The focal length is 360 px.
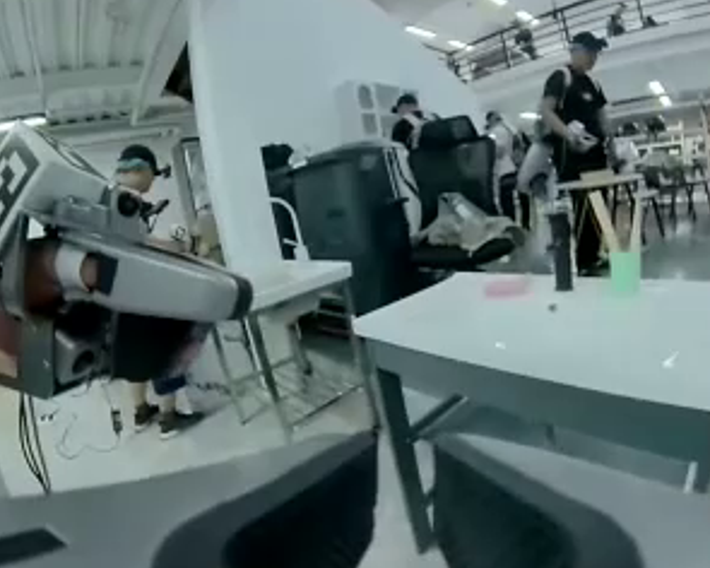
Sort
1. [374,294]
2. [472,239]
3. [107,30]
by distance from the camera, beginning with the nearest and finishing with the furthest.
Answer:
1. [472,239]
2. [374,294]
3. [107,30]

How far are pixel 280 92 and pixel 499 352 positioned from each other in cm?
292.1

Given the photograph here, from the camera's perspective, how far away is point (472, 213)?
187.1 cm

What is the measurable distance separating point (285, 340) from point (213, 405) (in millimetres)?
663

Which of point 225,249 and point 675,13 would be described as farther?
point 675,13

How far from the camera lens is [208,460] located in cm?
171.0

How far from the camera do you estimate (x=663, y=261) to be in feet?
6.674

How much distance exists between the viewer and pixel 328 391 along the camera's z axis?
1.827 metres

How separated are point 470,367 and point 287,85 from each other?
2984mm

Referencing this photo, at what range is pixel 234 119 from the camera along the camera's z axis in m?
1.863

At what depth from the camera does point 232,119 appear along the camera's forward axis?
1855 millimetres

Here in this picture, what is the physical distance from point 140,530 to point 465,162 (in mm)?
2114

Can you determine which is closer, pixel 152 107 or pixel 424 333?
pixel 424 333

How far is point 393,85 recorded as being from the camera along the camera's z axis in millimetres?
3430

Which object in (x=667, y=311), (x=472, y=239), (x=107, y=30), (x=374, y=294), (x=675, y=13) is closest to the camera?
(x=667, y=311)

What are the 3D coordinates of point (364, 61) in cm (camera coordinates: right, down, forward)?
(5.2, -228.2, 333.6)

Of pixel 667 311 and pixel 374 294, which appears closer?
pixel 667 311

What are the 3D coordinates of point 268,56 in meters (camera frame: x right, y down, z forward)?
(-0.766, -1.870, 2.684)

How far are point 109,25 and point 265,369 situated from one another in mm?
3115

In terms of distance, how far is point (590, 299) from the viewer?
668 millimetres

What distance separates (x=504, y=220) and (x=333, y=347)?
1144mm

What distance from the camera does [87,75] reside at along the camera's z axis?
114.99 inches

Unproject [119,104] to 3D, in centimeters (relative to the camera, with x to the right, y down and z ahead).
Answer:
(-306.0, -219.7, 395.9)
